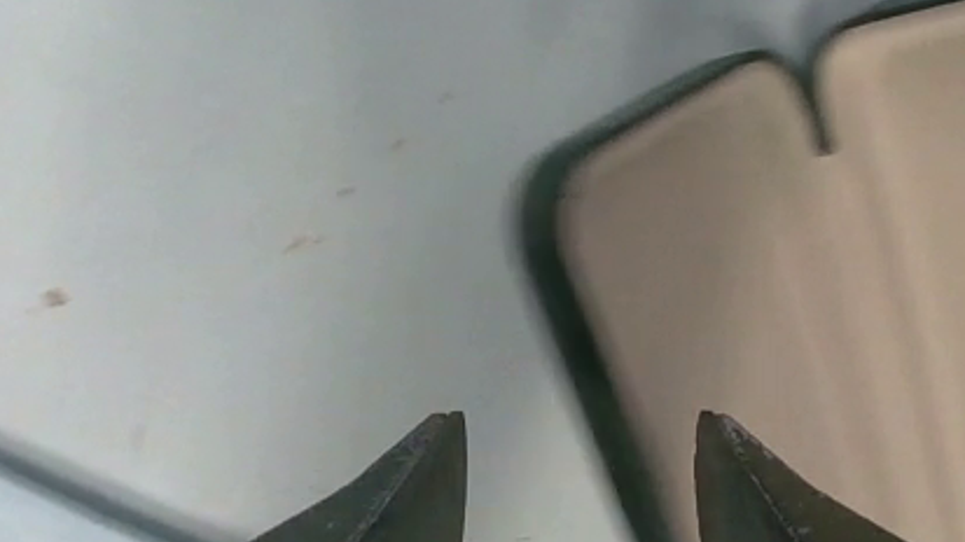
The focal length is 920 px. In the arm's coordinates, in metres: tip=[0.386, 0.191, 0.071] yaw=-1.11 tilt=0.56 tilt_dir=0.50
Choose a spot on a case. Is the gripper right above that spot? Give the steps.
Case: at (956, 255)
Going straight down, the gripper lands at: (586, 318)
Gap right in the picture ≈ 0.080 m
Gap up in the picture ≈ 0.014 m
Picture right, in the arm's axes = (cos(yaw), sin(yaw)) = (cos(-1.11), sin(-1.11)) = (0.445, -0.896)
Picture up, in the arm's axes = (-sin(yaw), cos(yaw)) = (0.896, 0.445)
Move = gap right · picture right + gap up · picture up = 0.080 · (0.445, -0.896) + 0.014 · (0.896, 0.445) = (0.048, -0.065) m
Goal = tip + move = (0.386, 0.191) + (0.048, -0.065) = (0.434, 0.126) m
Distance to move = √(0.048² + (-0.065)²) = 0.081 m
Lined up (within 0.02 m)? 0.081 ≥ 0.02, so no
